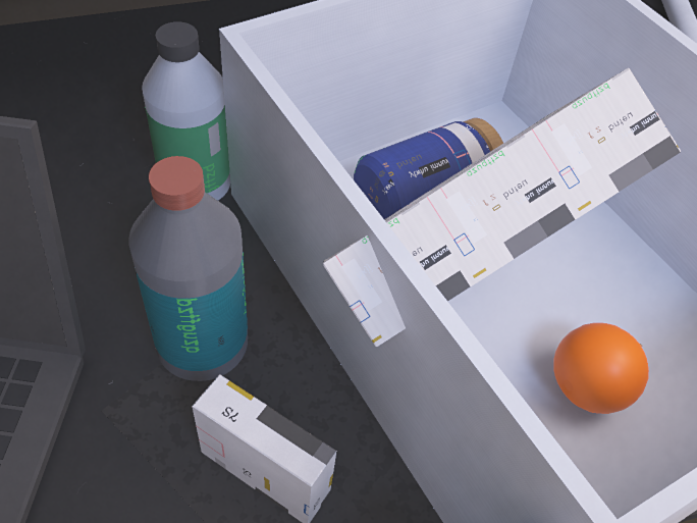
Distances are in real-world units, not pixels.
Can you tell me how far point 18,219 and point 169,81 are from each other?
16.0 cm

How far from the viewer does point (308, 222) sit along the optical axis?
50.4 centimetres

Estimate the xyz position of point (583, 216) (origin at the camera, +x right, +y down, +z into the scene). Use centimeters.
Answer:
(20.6, -3.9, 66.1)

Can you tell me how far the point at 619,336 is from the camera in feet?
1.68

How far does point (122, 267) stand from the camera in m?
0.60

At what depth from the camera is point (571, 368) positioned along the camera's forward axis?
1.690ft

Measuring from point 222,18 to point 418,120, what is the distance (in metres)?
0.26

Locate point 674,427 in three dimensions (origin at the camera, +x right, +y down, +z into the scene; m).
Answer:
(0.234, 0.120, 0.544)

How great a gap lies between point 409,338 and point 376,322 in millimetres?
21

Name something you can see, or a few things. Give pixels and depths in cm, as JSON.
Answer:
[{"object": "box", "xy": [264, 449], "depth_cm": 43.8}, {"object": "bottle", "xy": [191, 273], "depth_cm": 44.0}]

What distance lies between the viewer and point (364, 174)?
604 mm

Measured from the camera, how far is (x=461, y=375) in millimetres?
387

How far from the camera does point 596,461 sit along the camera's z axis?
0.52 metres

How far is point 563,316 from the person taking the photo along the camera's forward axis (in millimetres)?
595
